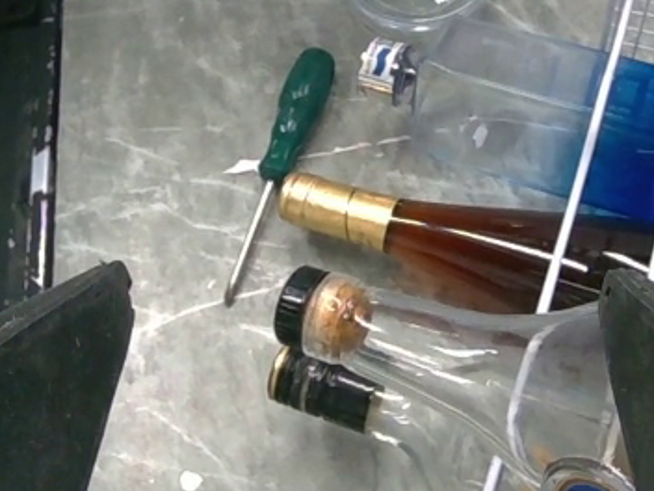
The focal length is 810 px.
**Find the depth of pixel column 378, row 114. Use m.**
Somewhere near 0.484 meters.

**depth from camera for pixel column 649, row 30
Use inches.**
Pixel column 649, row 30 sits about 18.3 inches away.

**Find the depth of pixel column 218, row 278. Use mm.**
About 453 millimeters.

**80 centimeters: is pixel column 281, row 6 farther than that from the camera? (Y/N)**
N

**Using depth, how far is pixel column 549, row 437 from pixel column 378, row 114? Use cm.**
I'd say 29.0 centimeters.

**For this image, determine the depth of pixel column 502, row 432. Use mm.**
Pixel column 502, row 432 sits about 241 millimeters away.

